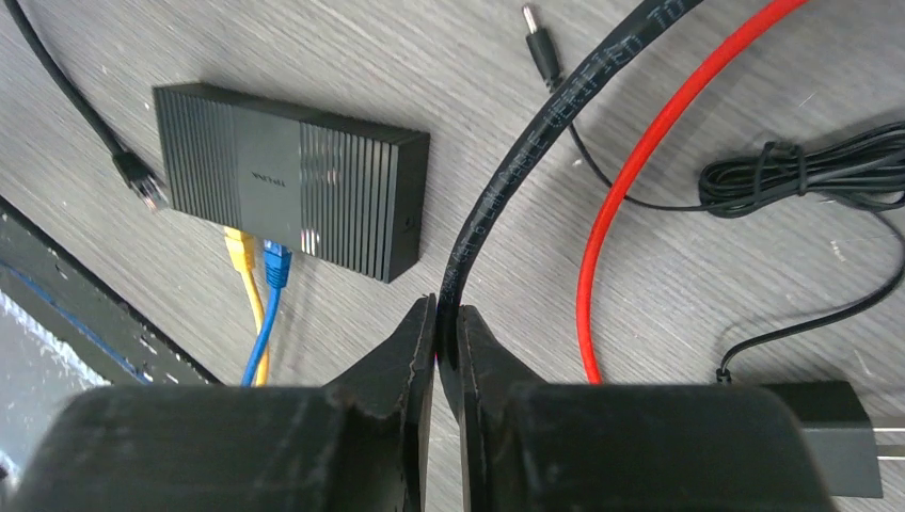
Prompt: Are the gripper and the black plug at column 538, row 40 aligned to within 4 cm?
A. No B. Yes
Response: A. No

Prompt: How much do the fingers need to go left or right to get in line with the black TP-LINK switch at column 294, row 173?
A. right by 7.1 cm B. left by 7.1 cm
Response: B. left by 7.1 cm

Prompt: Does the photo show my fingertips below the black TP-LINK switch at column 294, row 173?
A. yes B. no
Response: A. yes

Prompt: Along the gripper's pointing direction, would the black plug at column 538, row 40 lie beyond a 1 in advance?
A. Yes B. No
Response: A. Yes

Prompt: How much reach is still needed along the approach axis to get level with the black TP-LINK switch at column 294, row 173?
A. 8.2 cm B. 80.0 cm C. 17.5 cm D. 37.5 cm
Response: A. 8.2 cm

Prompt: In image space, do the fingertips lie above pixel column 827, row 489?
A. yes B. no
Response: A. yes

